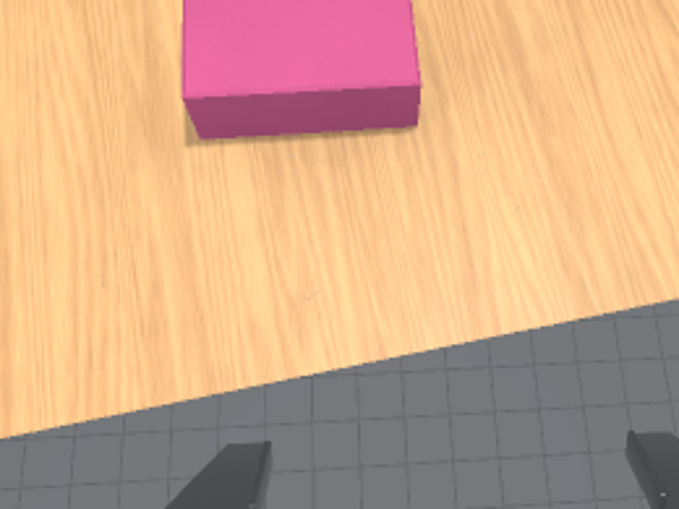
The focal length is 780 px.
<question>Give the depth of the block at pixel <299, 50> relative to the camera. (in meters) Return JSON.</question>
<answer>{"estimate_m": 0.234}</answer>
<question>Let me know the depth of the surface at <622, 6>. (in meters) Return JSON.</question>
<answer>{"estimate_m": 0.266}</answer>
<question>Distance, the block at pixel <299, 50> to the surface at <301, 476> in meters? Return JSON.</question>
<answer>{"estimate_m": 0.123}</answer>
<question>How far away does the surface at <432, 343> sit from the point where this was shot in meters? Return JSON.</question>
<answer>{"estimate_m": 0.229}</answer>
<question>Which is closest to the camera between the surface at <500, 116> and the surface at <301, 476>? Return JSON.</question>
<answer>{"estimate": "surface at <301, 476>"}</answer>
<question>What's the z-distance of the surface at <541, 452> from the camera in meters? Return JSON.</question>
<answer>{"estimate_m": 0.216}</answer>
